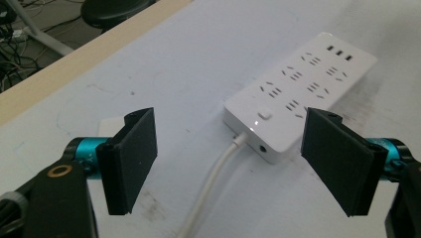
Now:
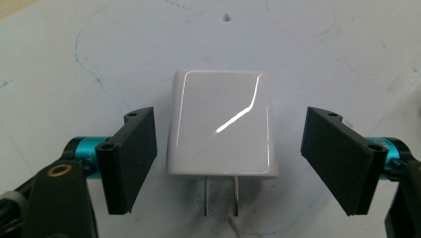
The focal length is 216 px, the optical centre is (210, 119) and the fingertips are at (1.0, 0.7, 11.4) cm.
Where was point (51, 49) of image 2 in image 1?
[44, 123]
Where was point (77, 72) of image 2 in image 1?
[58, 132]
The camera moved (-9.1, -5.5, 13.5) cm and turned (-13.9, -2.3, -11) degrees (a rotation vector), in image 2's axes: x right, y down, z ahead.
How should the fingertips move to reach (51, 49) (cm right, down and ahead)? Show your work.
Match in image 1: (44, 123)
Lens distortion: small, but the shift is too small to rely on once the turn is undone
Depth ≈ 13.1 cm
Right of the camera ≈ -9.8 cm
Down from the camera ≈ -4.3 cm
From the fingertips = (right, down, depth) - fingertips = (-9.8, -4.3, 13.1) - (1.0, 0.7, 11.4) = (-10.8, -5.0, 1.7) cm
Between the fingers? no
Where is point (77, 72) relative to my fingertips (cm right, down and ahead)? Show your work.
Match in image 1: (58, 132)
Lens distortion: small
Corrected for the turn = (58, 132) rotated by (13.9, 2.3, 11) degrees = (71, 51)
Shift in y = 51 - 72 = -21 px
Pixels from centre = 51 - 119 = -68 px
Depth = (focal length · move down - pixels from centre · move ahead) / shift = (216 · (-5.5) - (-68) · 13.5) / (-21) = (-1188 - (-918)) / (-21) = -270 / (-21) = 12.9 cm
Right of the camera = (x - centre x) · depth / focal length = (77 - 210) · 12.9 / 216 = -7.9 cm
Down from the camera = (y - centre y) · depth / focal length = (72 - 119) · 12.9 / 216 = -2.8 cm
From the fingertips = (right, down, depth) - fingertips = (-7.9, -2.8, 12.9) - (1.0, 0.7, 11.4) = (-8.9, -3.5, 1.5) cm
Between the fingers? no
